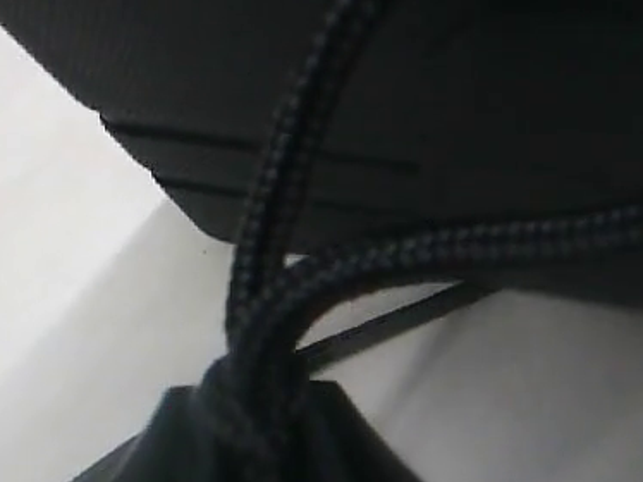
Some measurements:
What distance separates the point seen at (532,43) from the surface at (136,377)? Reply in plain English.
Close to 192 mm.
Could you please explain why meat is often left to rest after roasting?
Resting lets the juices settle back through the meat, so less is lost when it is carved.
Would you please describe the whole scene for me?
This is a blurry close-up of a dark braided cord that forms a loop and comes together near the bottom of the view. Behind it is a large dark object with a couple of thin lines along its side. The background is a pale, whitish surface with soft grey shadows.
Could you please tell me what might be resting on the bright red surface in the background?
The background surface is actually whitish rather than bright red, and a large dark object appears against it.
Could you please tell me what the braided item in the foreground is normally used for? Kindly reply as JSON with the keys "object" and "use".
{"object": "cord", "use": "tying, fastening or hanging things"}
